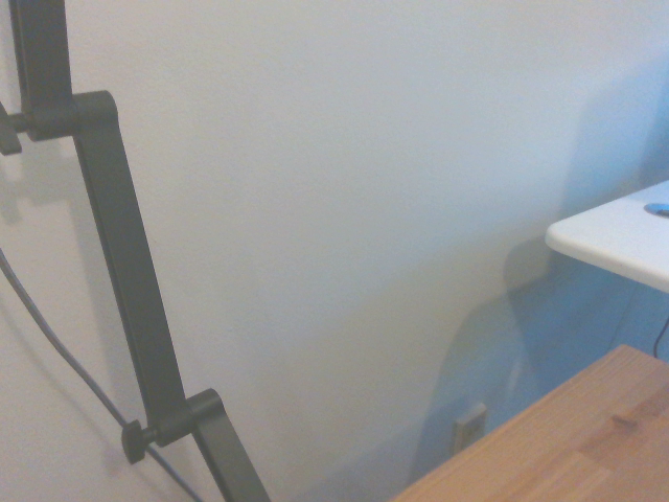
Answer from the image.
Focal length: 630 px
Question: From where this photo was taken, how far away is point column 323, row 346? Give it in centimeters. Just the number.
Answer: 78.9

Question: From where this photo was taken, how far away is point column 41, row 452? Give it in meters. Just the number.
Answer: 0.588

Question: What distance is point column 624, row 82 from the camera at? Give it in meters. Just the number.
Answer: 1.031

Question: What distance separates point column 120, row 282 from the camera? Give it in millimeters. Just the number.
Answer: 429

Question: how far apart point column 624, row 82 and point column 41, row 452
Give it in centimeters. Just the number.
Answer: 98.0

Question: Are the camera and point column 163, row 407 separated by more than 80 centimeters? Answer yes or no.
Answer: No

